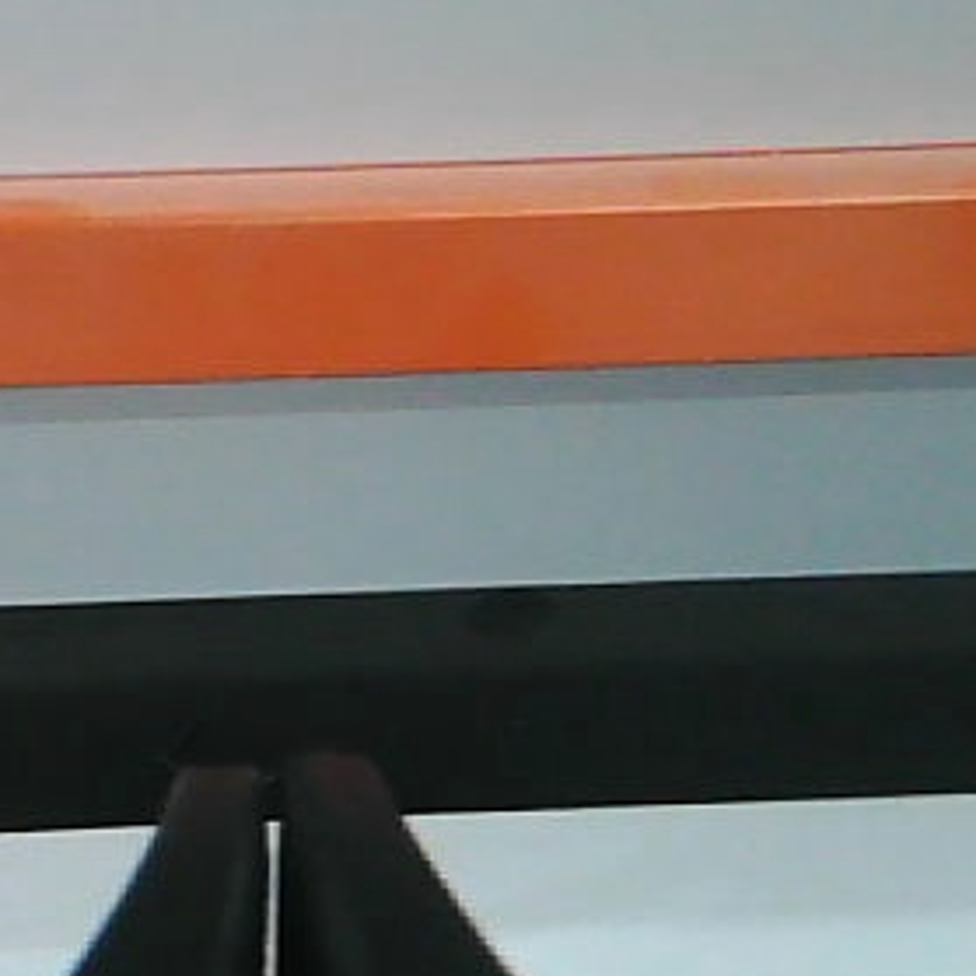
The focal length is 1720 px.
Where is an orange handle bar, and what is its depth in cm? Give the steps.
Position in the image: (309, 281)
Opposite edges: (304, 173), (311, 376)
Apparent size = sqrt((311 - 304)**2 + (376 - 173)**2) = 203 px
Physical size ~ 2.7 cm
Distance from the camera = focal length * physical size / apparent size = 1720 * 2.7 / 203 = 22.9 cm
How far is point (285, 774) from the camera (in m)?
0.115
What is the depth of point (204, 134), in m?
0.223
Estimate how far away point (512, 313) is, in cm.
21.1
